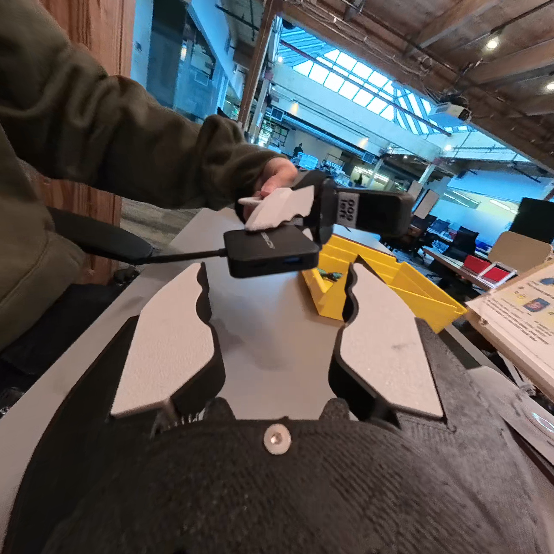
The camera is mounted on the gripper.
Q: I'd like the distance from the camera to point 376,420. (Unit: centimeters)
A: 6.4
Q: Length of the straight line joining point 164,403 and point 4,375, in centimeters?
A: 24.6
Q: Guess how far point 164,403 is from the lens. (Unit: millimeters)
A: 60
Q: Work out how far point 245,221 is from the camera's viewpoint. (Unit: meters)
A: 0.294
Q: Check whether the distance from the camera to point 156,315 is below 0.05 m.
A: nope
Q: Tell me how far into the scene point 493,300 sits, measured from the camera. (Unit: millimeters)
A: 434
